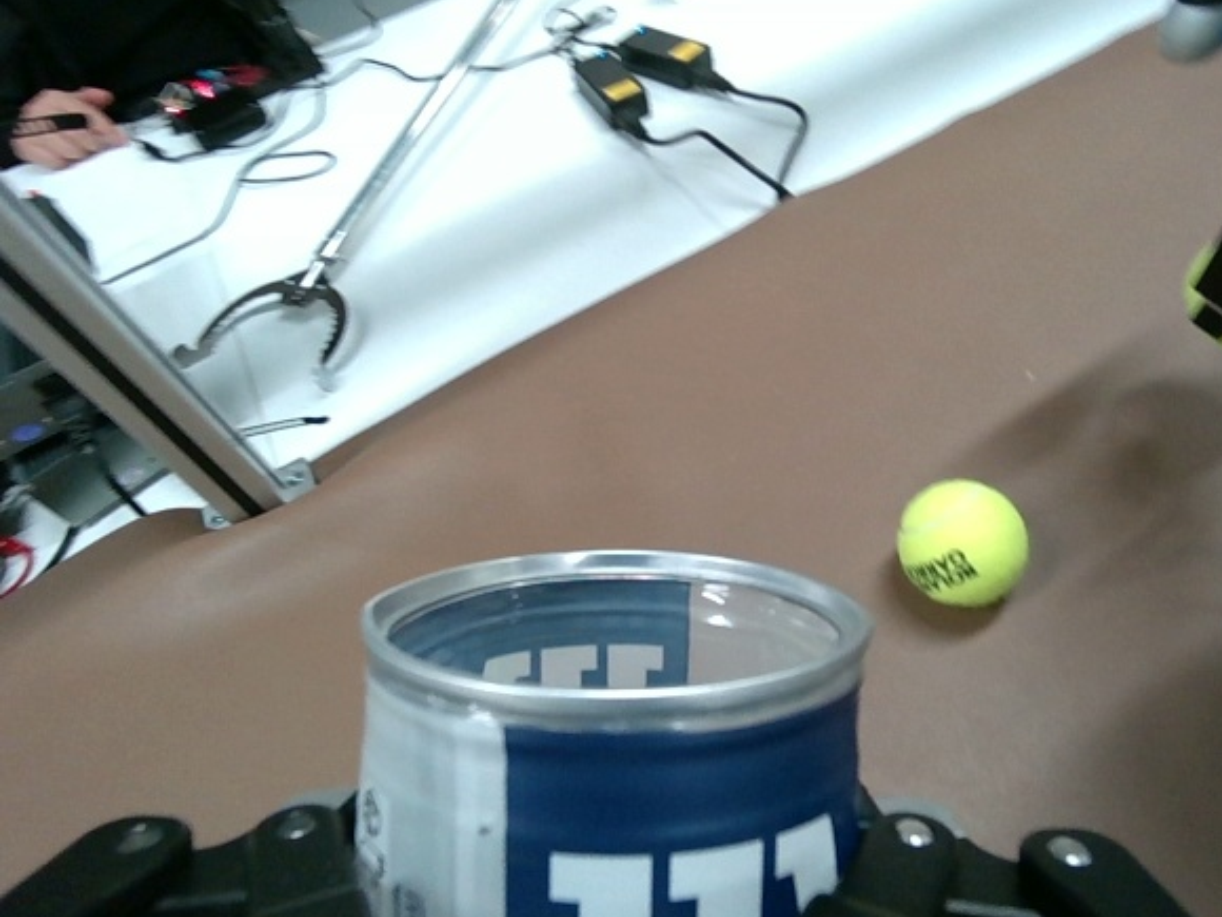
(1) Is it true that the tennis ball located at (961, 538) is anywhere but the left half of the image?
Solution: yes
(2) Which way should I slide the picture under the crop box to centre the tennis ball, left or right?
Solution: left
